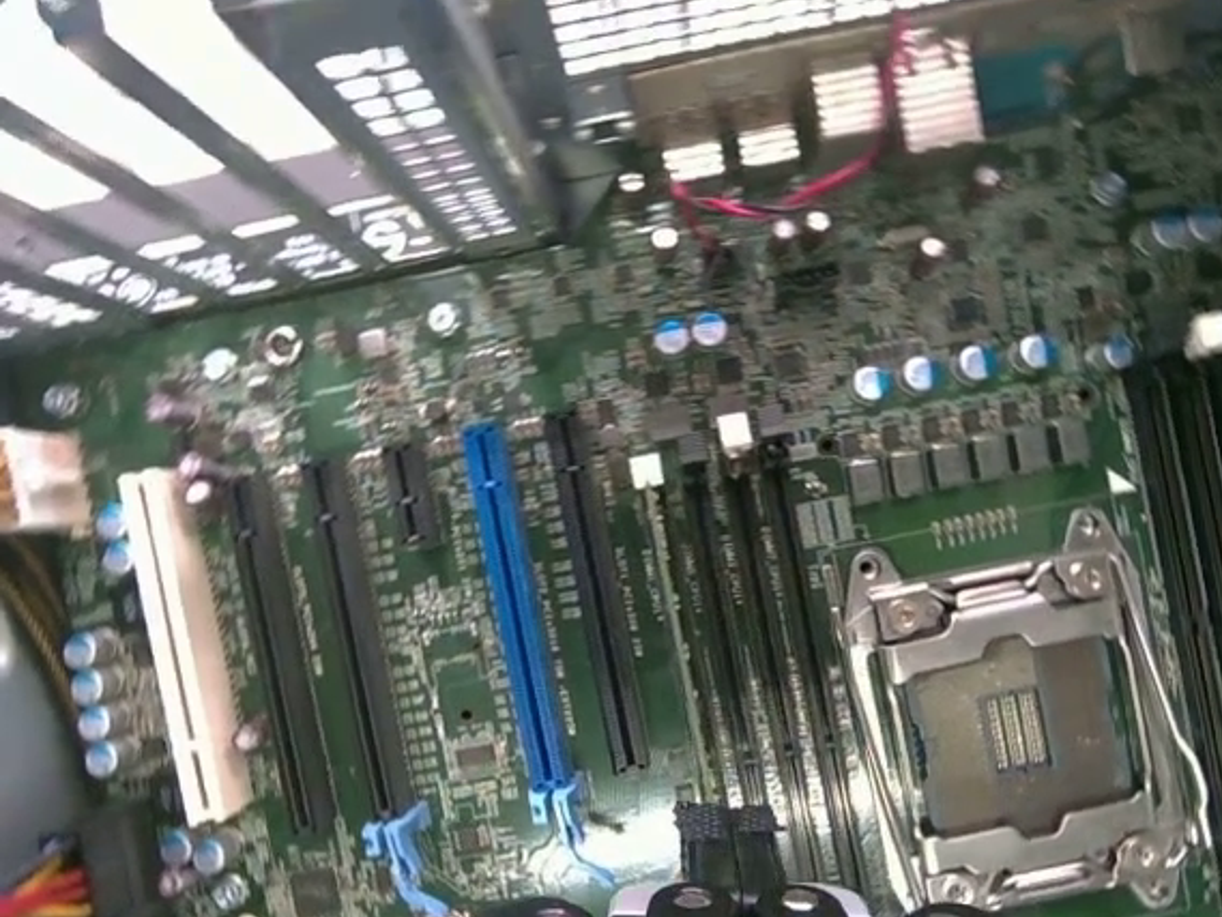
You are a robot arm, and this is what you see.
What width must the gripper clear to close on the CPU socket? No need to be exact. ~78 millimetres
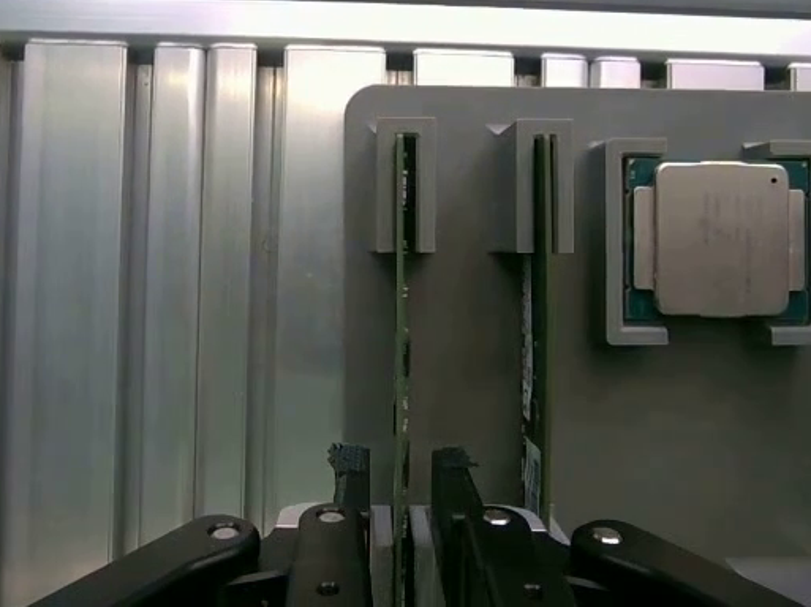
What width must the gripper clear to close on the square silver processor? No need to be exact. ~39 millimetres
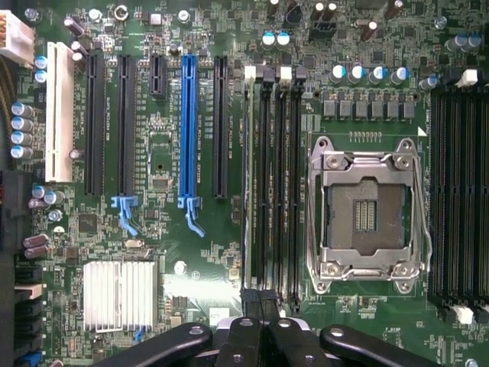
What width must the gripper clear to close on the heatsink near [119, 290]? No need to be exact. ~46 millimetres
